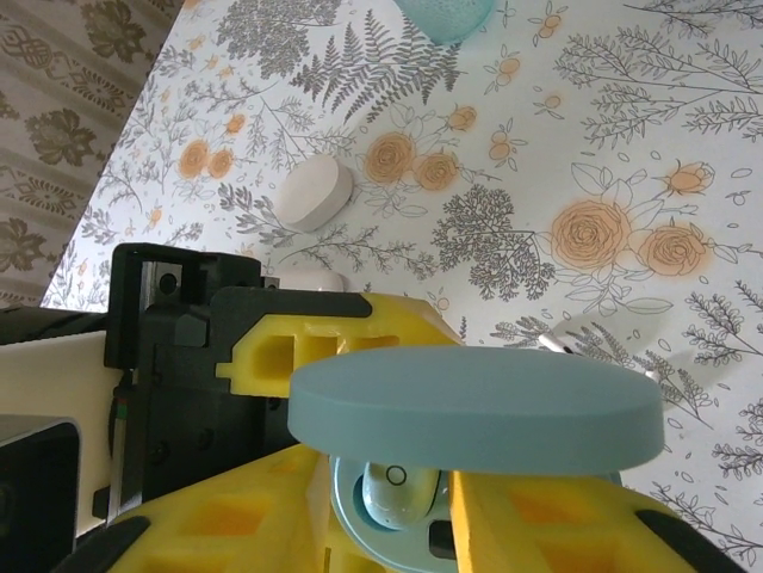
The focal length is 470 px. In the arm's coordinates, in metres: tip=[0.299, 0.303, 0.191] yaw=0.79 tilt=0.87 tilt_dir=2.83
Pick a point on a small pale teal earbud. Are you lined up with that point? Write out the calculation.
Small pale teal earbud: at (398, 494)
Where the gripper would land if lowered vertically: (394, 463)
Gap right in the image ≈ 0.000 m
Gap up in the image ≈ -0.006 m
Image right, in the arm's axes = (cos(yaw), sin(yaw)) = (cos(0.79), sin(0.79)) = (0.704, 0.710)
Image up, in the arm's axes = (-sin(yaw), cos(yaw)) = (-0.710, 0.704)
Move = gap right * image right + gap up * image up = 0.000 * (0.704, 0.710) + (-0.006) * (-0.710, 0.704) = (0.004, -0.004) m
New position = tip + move = (0.299, 0.303) + (0.004, -0.004) = (0.303, 0.299) m
Distance to move = sqrt(0.004^2 + (-0.004)^2) = 0.006 m
Lined up (within 0.02 m)? 0.006 < 0.02, so yes
